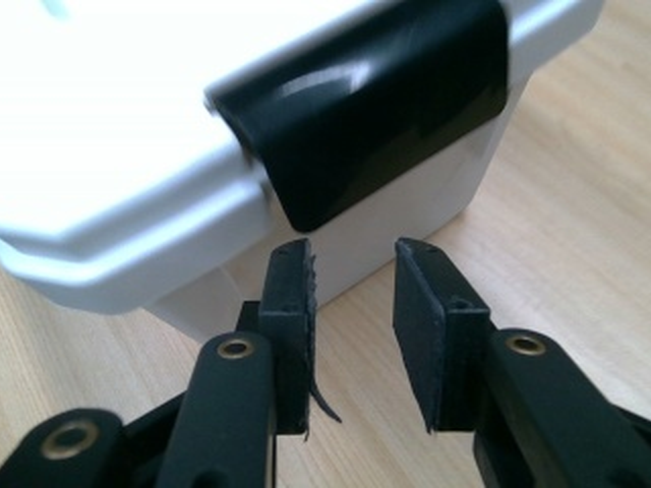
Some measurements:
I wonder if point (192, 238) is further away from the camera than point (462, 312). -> yep
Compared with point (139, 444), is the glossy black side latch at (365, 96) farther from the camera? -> yep
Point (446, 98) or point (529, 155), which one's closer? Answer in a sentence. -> Point (446, 98) is the nearer one.
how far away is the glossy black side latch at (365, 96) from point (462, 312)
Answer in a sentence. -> I'd say 57 millimetres.
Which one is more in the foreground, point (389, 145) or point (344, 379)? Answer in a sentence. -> That would be point (389, 145).
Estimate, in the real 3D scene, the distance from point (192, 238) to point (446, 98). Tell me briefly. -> 73 millimetres
